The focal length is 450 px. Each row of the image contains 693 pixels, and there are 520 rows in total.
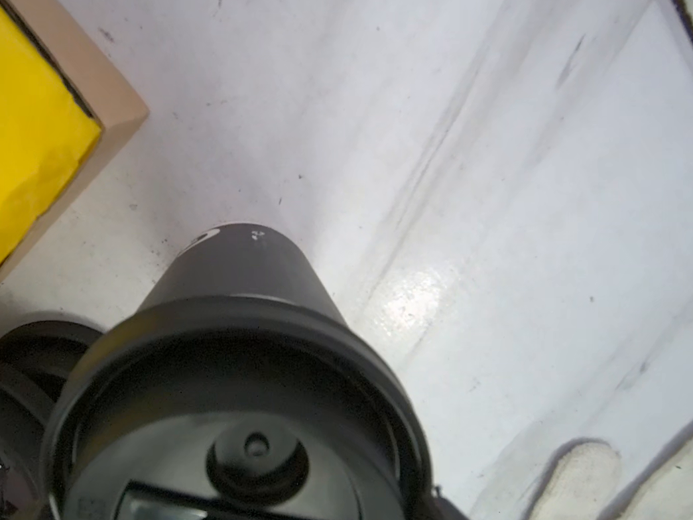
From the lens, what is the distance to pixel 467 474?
25.7 centimetres

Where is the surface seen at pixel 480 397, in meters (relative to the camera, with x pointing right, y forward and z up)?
(0.061, 0.242, -0.063)

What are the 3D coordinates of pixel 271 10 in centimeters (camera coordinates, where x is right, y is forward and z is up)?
(-2.8, 16.4, 8.6)

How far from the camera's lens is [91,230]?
0.572ft

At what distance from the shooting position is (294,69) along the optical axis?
173 millimetres

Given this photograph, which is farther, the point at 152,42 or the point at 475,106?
the point at 475,106

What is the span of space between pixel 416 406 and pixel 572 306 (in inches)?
3.18

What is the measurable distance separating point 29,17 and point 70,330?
5.00 inches

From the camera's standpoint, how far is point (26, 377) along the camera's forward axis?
0.163 meters

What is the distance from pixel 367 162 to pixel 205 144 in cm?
6.6

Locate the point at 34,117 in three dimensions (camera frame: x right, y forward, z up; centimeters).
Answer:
(-9.4, 11.7, 4.1)

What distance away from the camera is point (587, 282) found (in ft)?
0.753

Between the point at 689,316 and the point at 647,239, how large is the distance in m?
0.044

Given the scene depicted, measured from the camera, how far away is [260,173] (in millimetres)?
183

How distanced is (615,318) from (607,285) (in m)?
0.017

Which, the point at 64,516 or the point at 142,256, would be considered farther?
the point at 142,256

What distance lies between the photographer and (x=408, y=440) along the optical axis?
0.094 meters

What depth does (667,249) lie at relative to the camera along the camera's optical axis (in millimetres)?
231

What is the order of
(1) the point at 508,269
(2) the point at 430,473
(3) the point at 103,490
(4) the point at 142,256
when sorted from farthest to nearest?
(1) the point at 508,269 → (4) the point at 142,256 → (2) the point at 430,473 → (3) the point at 103,490

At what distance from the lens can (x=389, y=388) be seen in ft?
0.295

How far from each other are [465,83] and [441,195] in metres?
0.041

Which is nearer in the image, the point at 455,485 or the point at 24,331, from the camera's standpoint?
the point at 24,331

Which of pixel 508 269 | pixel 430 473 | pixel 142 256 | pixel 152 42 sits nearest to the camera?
pixel 430 473
